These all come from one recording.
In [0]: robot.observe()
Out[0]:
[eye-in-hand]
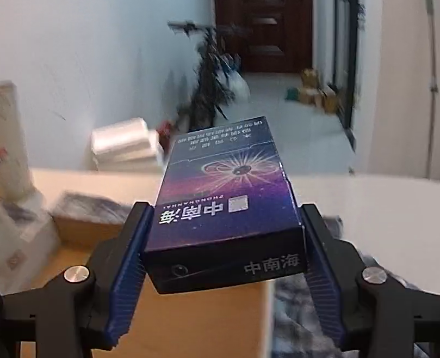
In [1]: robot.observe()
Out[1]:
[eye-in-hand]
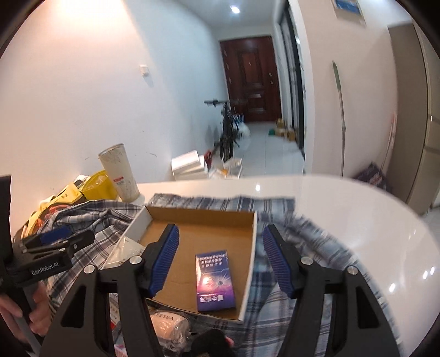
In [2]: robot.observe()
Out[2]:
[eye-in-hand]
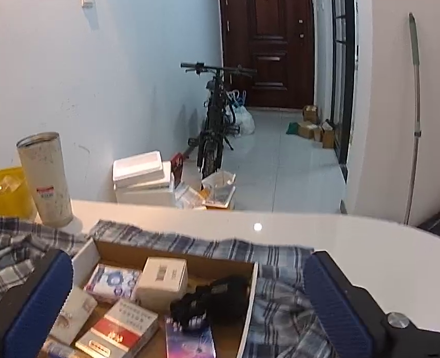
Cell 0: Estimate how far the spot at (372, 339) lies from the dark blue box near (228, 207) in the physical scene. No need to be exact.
Approximately 60 millimetres.
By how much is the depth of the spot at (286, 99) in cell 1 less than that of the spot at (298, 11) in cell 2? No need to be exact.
680 millimetres.
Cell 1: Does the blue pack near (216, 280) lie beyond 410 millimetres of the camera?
No.
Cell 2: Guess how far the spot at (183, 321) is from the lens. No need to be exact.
Approximately 316 millimetres.
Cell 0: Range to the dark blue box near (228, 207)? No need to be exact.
Approximately 105 millimetres.
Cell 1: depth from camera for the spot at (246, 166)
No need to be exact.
Approximately 2133 millimetres.
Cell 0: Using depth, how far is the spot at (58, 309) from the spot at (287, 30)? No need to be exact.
Approximately 4057 millimetres.
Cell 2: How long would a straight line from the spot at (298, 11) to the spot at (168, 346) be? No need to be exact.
Approximately 4037 millimetres.
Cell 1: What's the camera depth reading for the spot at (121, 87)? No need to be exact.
Approximately 827 millimetres.
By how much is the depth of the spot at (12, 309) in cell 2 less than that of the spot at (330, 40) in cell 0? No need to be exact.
2772 millimetres.
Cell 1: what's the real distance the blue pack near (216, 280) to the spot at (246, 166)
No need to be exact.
Approximately 1989 millimetres.
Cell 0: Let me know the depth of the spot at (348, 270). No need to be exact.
Approximately 79 millimetres.
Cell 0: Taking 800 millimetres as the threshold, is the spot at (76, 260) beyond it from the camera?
No.
